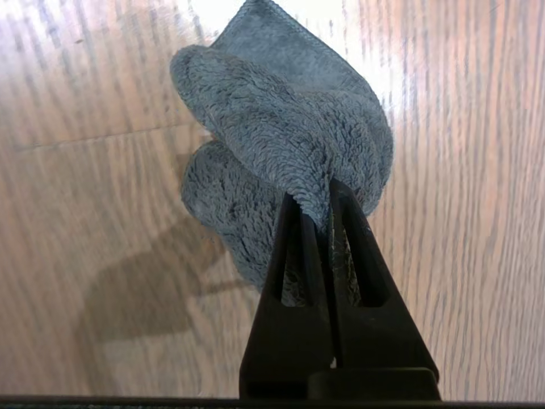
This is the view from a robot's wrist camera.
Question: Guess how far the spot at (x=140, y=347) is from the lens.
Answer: Roughly 0.265 m

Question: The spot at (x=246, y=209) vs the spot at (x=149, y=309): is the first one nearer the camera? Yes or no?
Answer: Yes

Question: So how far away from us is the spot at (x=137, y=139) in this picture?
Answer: Roughly 0.222 m

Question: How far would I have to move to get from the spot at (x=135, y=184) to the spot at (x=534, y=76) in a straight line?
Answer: Roughly 0.266 m

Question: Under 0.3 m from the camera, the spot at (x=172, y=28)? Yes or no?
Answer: Yes

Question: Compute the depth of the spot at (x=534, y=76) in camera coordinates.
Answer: Roughly 0.232 m

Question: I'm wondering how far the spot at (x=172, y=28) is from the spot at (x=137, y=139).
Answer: Roughly 0.066 m

